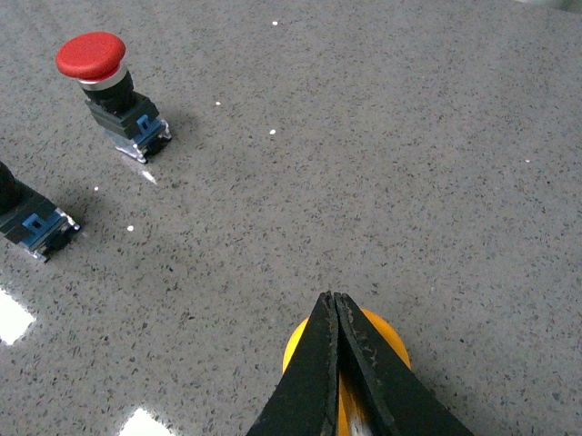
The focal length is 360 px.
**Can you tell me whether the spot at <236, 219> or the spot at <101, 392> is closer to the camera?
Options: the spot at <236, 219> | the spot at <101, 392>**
the spot at <101, 392>

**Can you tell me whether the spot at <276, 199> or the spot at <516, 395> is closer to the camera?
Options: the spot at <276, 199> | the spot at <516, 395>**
the spot at <516, 395>

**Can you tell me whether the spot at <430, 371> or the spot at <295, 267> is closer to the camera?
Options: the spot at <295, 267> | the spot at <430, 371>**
the spot at <430, 371>

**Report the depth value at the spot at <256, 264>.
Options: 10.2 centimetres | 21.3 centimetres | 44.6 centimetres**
21.3 centimetres

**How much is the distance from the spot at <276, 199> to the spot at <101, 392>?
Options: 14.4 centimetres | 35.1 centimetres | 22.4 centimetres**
14.4 centimetres

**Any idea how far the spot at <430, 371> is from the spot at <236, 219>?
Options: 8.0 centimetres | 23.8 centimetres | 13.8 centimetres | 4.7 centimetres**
13.8 centimetres

